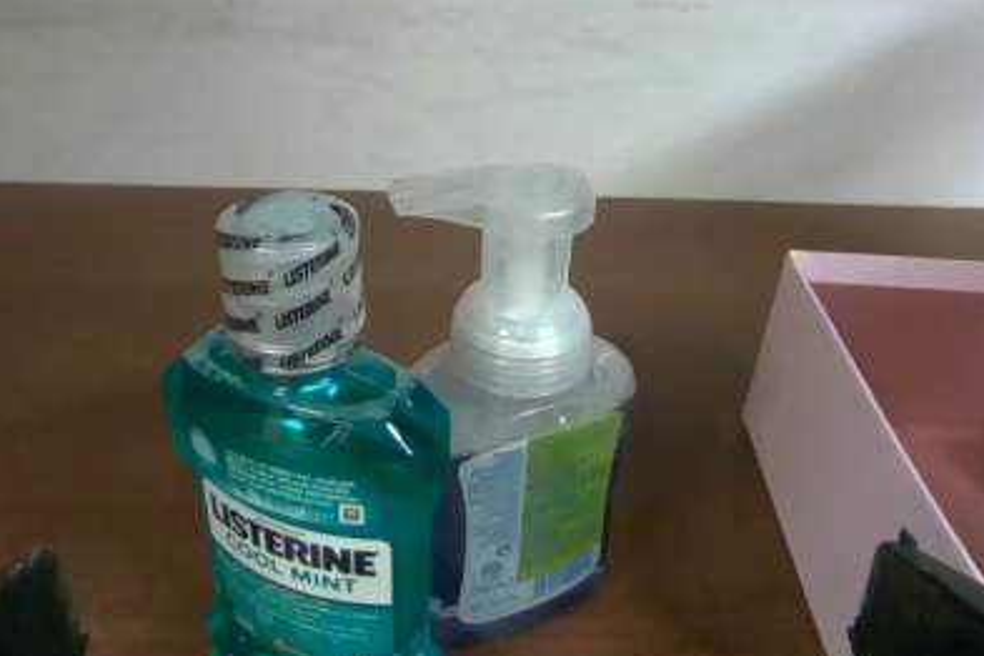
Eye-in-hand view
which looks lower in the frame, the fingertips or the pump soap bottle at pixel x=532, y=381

In the frame, the fingertips appear lower than the pump soap bottle at pixel x=532, y=381.

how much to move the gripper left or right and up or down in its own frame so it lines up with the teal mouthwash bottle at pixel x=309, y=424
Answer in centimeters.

Move the gripper 3.7 cm to the left and 3.4 cm down.

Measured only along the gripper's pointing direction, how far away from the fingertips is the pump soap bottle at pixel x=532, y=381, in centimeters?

12.7 cm more.

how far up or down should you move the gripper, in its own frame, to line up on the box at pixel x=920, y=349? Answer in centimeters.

For the arm to point straight at the box at pixel x=920, y=349, its up/down shift in gripper coordinates is 10.8 cm down.

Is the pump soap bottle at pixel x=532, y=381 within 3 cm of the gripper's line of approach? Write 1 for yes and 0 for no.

0

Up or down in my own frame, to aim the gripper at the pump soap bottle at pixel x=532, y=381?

In the gripper frame, the vertical direction toward the pump soap bottle at pixel x=532, y=381 is down.

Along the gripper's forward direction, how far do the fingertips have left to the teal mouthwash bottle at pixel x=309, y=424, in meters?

About 0.084 m.

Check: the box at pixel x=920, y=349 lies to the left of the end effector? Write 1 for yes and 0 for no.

0

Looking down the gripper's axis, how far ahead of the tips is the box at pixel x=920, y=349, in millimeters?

Around 251 mm forward.

